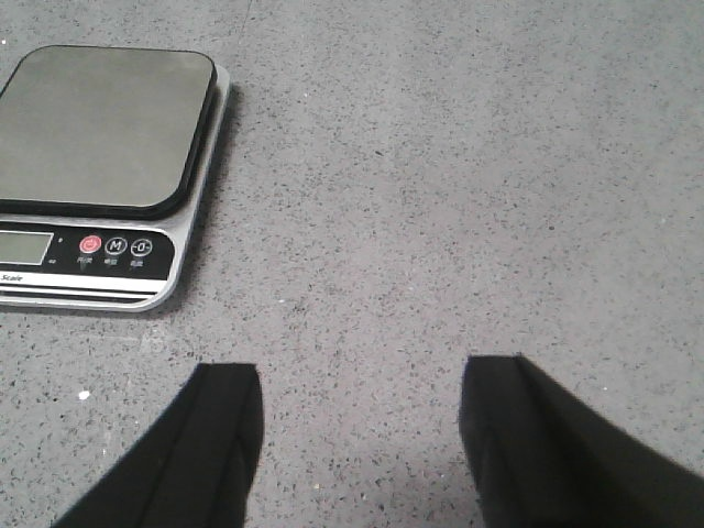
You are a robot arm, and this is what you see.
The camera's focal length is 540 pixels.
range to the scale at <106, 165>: 12.9 in
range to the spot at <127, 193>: 12.5 in
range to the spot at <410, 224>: 13.9 in
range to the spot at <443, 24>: 18.9 in
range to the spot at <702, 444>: 10.9 in
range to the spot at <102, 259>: 12.1 in
